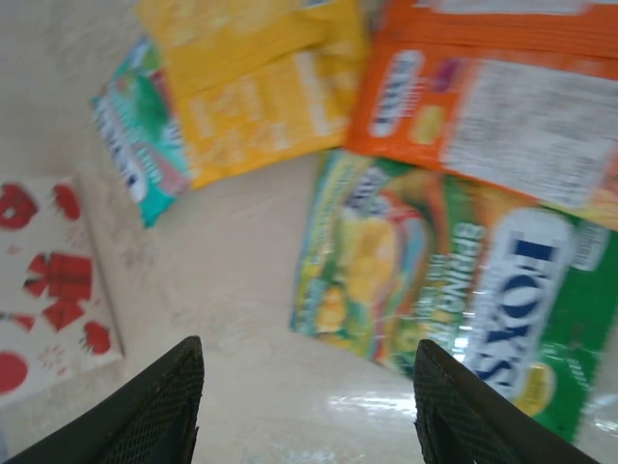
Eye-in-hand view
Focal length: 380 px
Depth-wise, of the surface at (x=319, y=275) and the surface at (x=494, y=398), the nearer is the surface at (x=494, y=398).
The distance between the lens and the surface at (x=500, y=90) is 6.3 inches.
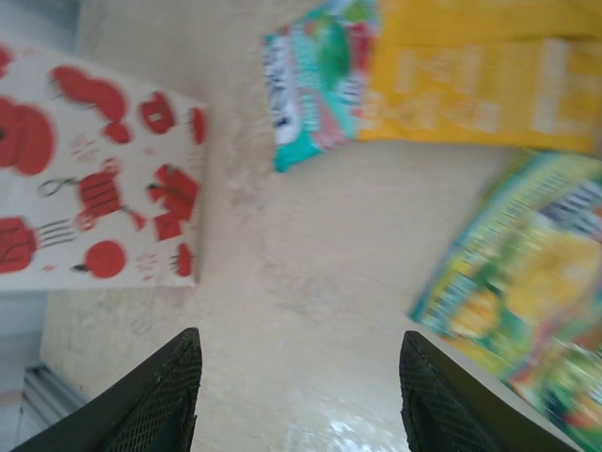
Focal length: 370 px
Depth-wise, of the surface at (x=402, y=325) and the surface at (x=525, y=296), the nearer is the surface at (x=525, y=296).
The distance between the lens and the surface at (x=278, y=322) is 13.0 inches.
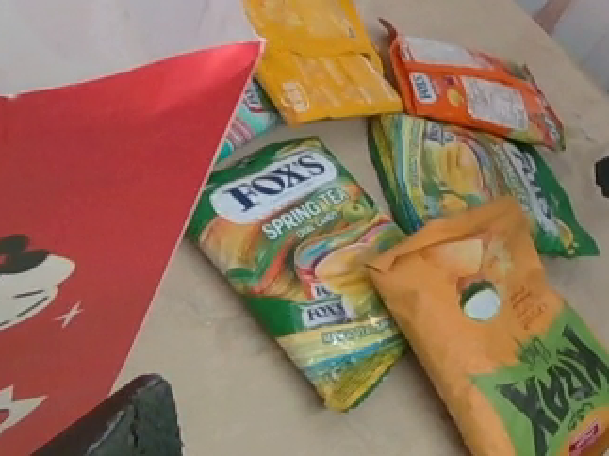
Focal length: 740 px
Depth-wise, of the surface at (x=227, y=8) and the surface at (x=225, y=191), the nearer is the surface at (x=227, y=8).
The distance between the lens and the surface at (x=568, y=381) is 17.7 inches.
